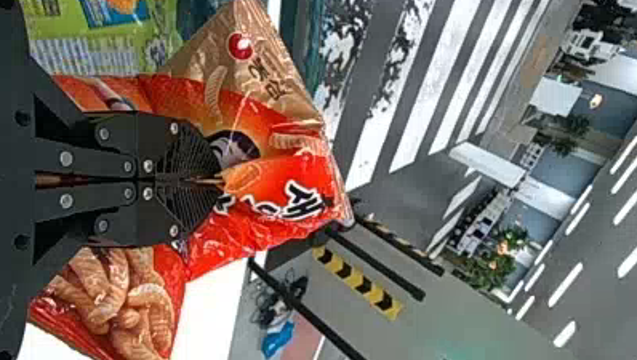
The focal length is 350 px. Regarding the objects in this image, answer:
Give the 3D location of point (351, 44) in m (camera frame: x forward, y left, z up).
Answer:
(1.849, -0.176, 0.729)

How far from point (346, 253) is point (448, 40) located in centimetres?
193.1

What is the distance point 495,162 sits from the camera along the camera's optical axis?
4.610 metres

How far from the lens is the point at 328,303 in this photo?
9.110 feet

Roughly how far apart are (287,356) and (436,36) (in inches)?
128.97

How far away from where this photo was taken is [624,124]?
427.95 inches

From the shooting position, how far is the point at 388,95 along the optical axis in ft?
8.056

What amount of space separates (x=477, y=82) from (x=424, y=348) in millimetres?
3037

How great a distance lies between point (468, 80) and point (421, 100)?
1.076 metres

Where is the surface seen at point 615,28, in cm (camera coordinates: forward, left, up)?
(691.9, -607.6, 311.9)

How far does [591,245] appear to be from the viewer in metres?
7.256

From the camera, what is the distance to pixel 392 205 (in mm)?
3829

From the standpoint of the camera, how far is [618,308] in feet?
14.421

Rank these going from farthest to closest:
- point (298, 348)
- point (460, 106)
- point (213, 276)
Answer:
point (460, 106)
point (298, 348)
point (213, 276)

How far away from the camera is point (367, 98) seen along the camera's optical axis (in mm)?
2260

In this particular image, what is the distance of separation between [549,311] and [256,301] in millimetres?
7264

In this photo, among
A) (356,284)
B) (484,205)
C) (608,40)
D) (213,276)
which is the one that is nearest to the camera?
(213,276)

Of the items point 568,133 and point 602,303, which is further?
point 568,133

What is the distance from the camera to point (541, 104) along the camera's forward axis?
7205 millimetres

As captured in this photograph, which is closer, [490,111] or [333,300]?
[333,300]

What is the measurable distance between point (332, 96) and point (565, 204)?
13.545 metres

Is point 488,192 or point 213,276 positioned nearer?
point 213,276

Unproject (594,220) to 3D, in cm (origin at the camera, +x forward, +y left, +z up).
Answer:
(838.3, -683.7, -99.2)
